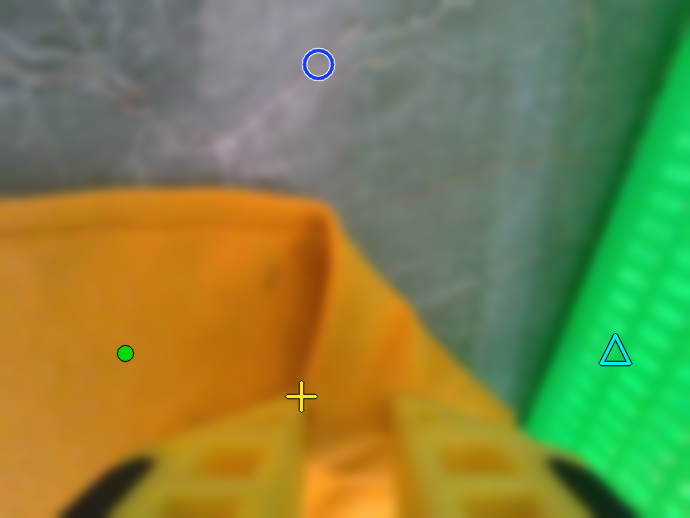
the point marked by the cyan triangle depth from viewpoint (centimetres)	12
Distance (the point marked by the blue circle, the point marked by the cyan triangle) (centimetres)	11
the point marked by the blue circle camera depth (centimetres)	7
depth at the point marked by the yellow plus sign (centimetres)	9
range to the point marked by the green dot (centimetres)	7
